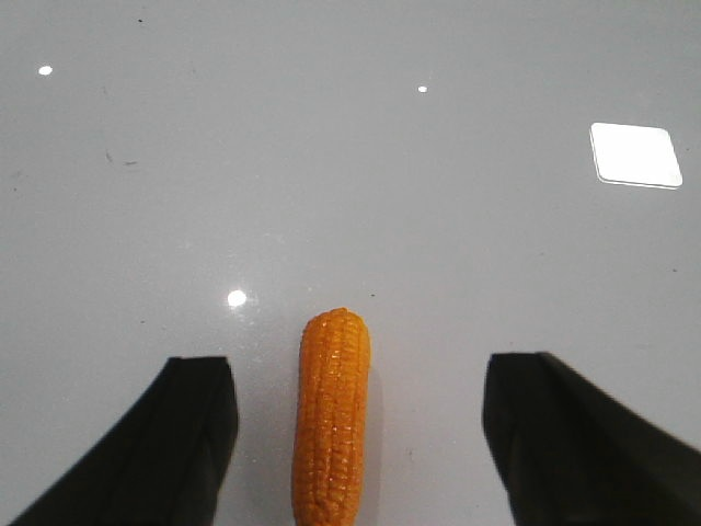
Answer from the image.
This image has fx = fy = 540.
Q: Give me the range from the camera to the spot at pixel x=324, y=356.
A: 317 millimetres
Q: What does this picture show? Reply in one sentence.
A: An orange corn cob lies on a plain grey surface between two dark gripper fingers, with a small white rounded rectangle farther away.
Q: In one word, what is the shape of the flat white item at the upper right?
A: Rectangular
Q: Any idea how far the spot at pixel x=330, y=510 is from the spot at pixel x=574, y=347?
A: 200 millimetres
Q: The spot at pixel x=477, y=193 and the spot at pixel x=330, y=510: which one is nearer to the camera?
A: The spot at pixel x=330, y=510
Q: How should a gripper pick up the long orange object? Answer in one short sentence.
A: Close the fingers gently on its two long sides near the middle.
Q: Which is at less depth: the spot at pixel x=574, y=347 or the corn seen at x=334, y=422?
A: The corn seen at x=334, y=422
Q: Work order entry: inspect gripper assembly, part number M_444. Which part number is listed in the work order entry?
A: Part number M_444
